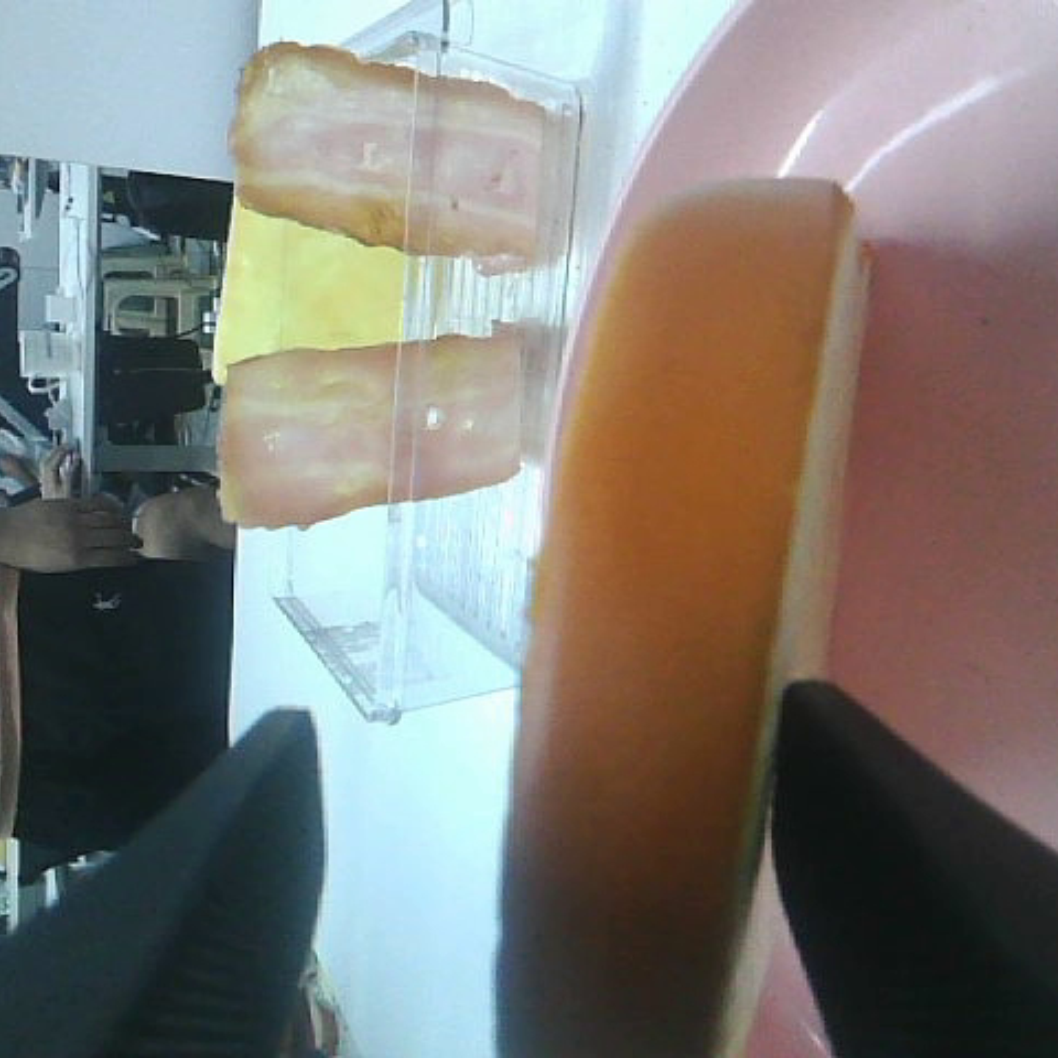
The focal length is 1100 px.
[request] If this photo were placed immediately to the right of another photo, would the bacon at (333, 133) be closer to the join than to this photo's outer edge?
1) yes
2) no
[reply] 1
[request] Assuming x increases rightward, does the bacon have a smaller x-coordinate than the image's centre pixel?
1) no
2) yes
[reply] 2
